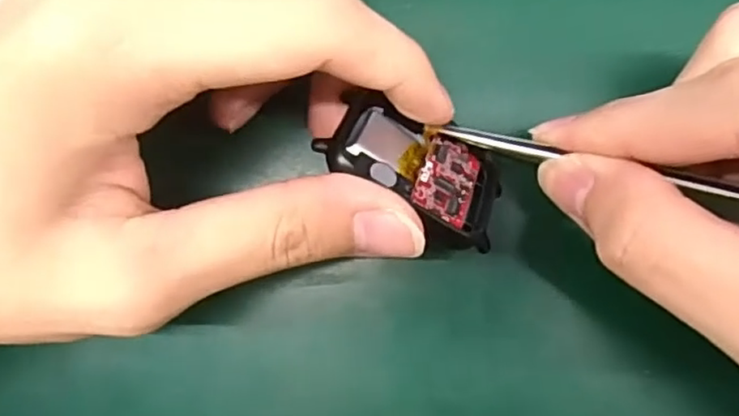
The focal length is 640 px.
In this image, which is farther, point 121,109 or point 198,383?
point 198,383

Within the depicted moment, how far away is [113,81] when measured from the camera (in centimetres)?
11.7

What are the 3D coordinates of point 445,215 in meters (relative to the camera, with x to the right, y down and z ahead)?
(0.018, 0.002, 0.157)

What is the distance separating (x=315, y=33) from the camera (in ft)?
0.426

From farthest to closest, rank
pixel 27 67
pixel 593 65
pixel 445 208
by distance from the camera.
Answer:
1. pixel 593 65
2. pixel 445 208
3. pixel 27 67

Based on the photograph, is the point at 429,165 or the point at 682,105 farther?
the point at 429,165

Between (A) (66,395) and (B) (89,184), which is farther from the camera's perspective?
(A) (66,395)

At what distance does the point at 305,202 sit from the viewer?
0.142 m

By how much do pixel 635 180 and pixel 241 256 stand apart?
86 millimetres

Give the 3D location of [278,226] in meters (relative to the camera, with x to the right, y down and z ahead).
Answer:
(-0.020, 0.004, 0.140)

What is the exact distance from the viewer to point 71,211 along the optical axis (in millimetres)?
132

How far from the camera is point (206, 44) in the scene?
122 millimetres

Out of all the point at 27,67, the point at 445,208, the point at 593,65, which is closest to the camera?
the point at 27,67

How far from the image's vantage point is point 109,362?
0.584ft

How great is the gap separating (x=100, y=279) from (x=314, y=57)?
6.5cm

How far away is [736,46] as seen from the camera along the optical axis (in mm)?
132

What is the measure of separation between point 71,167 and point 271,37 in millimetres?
48

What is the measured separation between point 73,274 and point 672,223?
12.3 cm

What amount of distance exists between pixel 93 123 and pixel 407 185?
7.2cm

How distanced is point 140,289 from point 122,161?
0.089 feet

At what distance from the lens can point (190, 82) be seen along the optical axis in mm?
125

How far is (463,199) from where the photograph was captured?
0.535 ft

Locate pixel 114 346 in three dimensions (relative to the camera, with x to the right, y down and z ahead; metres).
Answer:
(-0.071, 0.038, 0.177)
